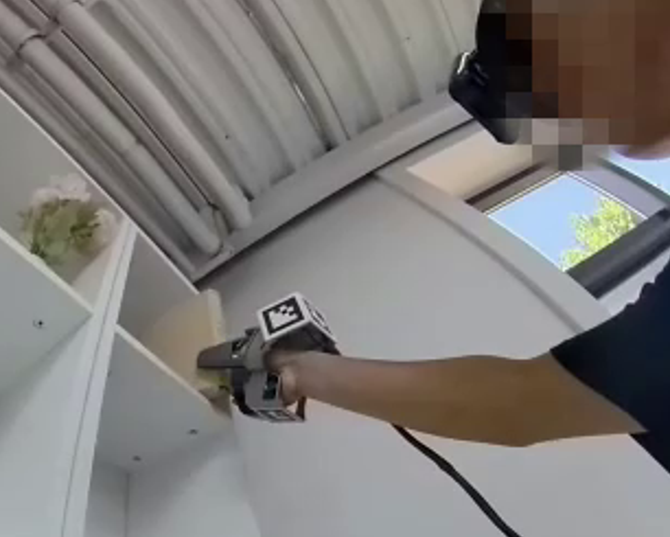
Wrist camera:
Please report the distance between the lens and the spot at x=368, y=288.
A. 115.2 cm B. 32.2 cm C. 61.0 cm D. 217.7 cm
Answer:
A.
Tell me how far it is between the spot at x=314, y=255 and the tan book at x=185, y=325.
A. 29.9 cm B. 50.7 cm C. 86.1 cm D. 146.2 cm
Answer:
C.
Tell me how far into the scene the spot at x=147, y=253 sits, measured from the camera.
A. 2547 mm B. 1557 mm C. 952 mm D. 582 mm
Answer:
D.
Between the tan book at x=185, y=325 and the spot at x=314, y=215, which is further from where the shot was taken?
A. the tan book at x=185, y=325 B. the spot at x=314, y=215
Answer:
B.
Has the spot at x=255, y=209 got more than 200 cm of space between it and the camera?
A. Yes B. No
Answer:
B.
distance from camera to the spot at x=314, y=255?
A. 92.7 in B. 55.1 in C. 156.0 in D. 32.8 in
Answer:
B.
